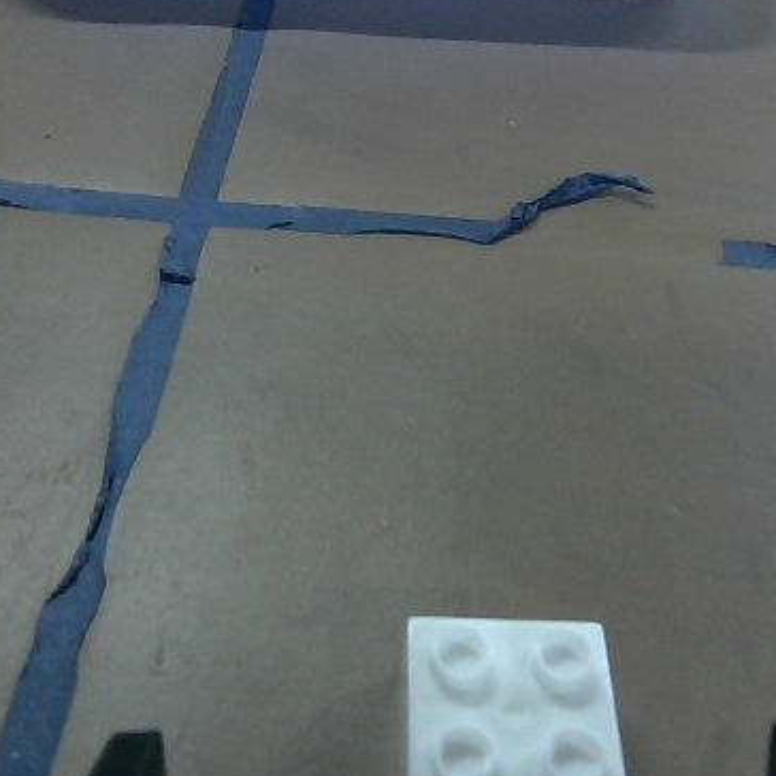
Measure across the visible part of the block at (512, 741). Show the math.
Actual size ≈ 3.1 cm
Edge pixels: (405, 739), (618, 744)
Apparent size = √((618 - 405)² + (744 - 739)²) = 213 px
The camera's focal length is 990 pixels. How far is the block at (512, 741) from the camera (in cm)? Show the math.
Distance = focal length · actual size / apparent size = 990 · 3.1 / 213 = 14.4 cm
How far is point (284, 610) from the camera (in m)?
0.18
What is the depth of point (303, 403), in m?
0.21
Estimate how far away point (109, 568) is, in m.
0.18
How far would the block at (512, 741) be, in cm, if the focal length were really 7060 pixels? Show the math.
Distance = focal length · actual size / apparent size = 7060 · 3.1 / 213 = 102.8 cm
